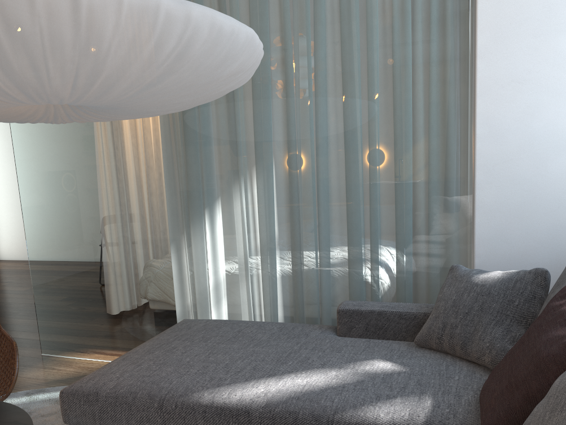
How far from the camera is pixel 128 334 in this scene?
10.5 ft

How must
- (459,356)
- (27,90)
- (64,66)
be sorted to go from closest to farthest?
(64,66) < (27,90) < (459,356)

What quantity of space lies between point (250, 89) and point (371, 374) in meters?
1.65

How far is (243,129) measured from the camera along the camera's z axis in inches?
110

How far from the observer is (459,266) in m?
2.21

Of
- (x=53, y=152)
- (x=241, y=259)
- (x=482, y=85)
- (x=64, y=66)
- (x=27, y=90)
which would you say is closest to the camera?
(x=64, y=66)

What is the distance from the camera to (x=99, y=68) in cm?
130

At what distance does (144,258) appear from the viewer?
310cm

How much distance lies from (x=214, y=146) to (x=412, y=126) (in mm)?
1090

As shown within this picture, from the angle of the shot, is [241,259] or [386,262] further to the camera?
[241,259]

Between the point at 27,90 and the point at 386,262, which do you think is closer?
the point at 27,90

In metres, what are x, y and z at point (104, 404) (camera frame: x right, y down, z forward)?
(-0.68, 0.73, 1.85)

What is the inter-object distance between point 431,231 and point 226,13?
1.58 meters

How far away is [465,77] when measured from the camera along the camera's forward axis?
238 cm

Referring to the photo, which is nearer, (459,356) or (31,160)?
(459,356)

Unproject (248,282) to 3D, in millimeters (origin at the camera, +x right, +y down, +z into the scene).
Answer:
(-203, 408, 2876)

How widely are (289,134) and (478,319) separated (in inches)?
53.3

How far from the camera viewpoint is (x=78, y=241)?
3.26m

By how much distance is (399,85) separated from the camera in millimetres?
2488

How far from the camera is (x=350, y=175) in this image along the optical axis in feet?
8.57

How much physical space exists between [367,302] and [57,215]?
214 cm

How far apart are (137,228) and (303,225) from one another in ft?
3.55

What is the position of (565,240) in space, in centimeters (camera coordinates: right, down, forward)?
(131, 13, 230)
